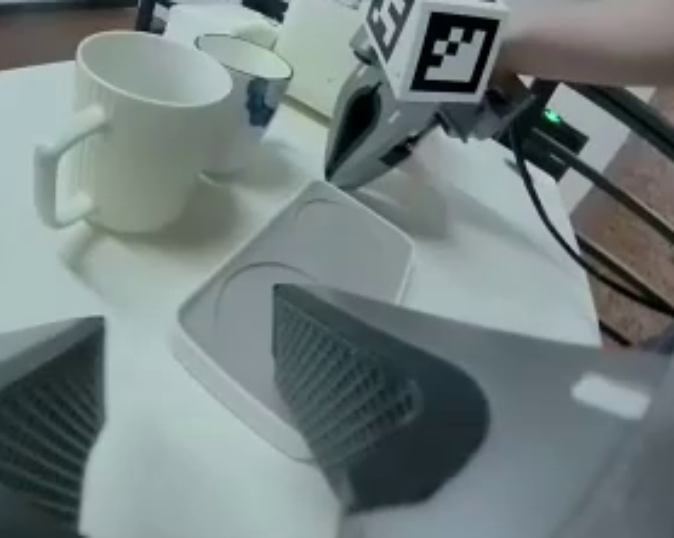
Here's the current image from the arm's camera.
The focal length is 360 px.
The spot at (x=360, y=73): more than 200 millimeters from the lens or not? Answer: yes
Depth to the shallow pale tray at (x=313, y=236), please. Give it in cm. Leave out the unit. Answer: 24.6
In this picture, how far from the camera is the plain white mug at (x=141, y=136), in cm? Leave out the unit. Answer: 13.6
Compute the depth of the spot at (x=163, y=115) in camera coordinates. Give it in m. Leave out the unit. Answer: 0.132
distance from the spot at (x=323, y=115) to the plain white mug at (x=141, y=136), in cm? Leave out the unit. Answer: 31.5
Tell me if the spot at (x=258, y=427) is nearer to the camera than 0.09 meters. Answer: no
